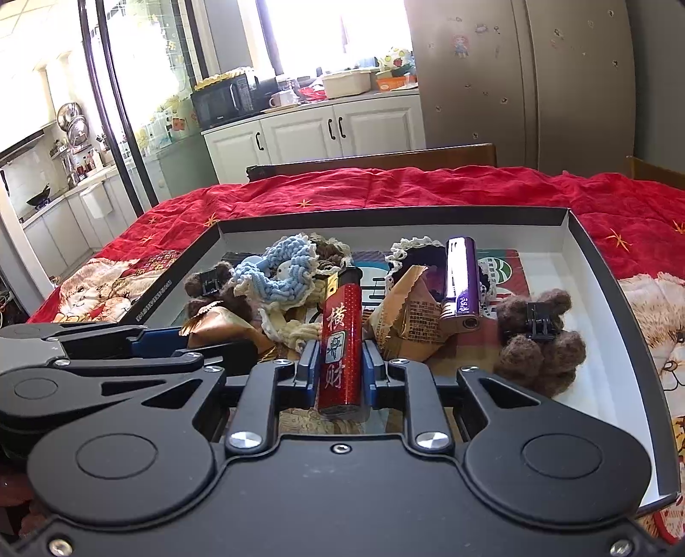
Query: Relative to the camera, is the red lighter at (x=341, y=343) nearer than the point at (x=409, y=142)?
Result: yes
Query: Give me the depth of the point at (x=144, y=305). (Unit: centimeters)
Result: about 21.8 cm
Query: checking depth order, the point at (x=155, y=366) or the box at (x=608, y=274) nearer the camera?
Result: the point at (x=155, y=366)
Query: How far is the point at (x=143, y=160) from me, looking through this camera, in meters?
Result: about 1.561 m
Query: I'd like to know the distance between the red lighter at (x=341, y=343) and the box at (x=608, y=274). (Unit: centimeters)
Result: about 16.2 cm
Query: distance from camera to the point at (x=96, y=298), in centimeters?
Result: about 31.5 cm
